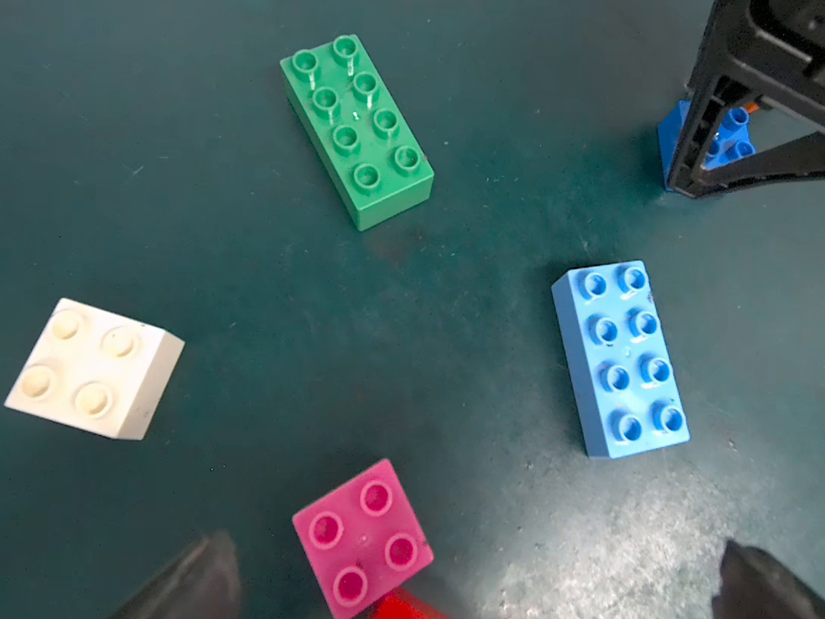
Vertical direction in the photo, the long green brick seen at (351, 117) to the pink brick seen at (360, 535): down.
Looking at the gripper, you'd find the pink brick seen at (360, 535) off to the left in this shot.
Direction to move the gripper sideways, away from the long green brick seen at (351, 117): right.
